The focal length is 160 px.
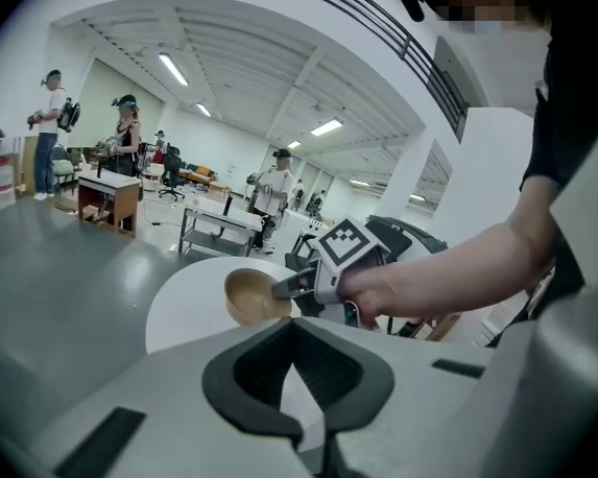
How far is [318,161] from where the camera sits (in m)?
4.981

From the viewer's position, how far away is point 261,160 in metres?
5.240

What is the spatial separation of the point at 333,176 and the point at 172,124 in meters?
5.867

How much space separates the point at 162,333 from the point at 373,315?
0.320 metres

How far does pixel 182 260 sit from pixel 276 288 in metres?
1.441

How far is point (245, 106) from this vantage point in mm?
3407

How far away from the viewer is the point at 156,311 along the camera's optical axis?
0.661ft

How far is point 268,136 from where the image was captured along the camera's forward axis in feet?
15.957

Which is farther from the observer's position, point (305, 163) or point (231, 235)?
point (305, 163)

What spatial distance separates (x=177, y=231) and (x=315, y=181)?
4.255 metres

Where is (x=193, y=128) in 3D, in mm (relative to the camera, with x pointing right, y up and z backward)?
(-3551, 3812, -4094)

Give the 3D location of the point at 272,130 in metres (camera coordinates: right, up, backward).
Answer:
(-0.850, 3.678, -4.699)

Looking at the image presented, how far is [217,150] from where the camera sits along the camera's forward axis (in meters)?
4.753

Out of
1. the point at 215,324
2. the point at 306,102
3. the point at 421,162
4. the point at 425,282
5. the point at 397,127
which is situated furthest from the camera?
the point at 306,102

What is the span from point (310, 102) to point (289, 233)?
305.2 centimetres

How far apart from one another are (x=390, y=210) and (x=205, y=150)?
19.573 ft

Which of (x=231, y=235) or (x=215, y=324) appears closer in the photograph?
(x=215, y=324)

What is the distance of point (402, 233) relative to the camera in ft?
3.403

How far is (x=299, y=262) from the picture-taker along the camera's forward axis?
1.176 meters

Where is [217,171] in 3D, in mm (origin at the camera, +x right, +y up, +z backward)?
(-2961, 2495, -5112)

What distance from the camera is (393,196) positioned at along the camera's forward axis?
1723 mm

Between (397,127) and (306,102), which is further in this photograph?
(306,102)

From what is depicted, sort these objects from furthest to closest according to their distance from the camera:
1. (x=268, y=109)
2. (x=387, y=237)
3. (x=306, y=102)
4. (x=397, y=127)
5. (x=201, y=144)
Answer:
(x=201, y=144) → (x=268, y=109) → (x=306, y=102) → (x=397, y=127) → (x=387, y=237)
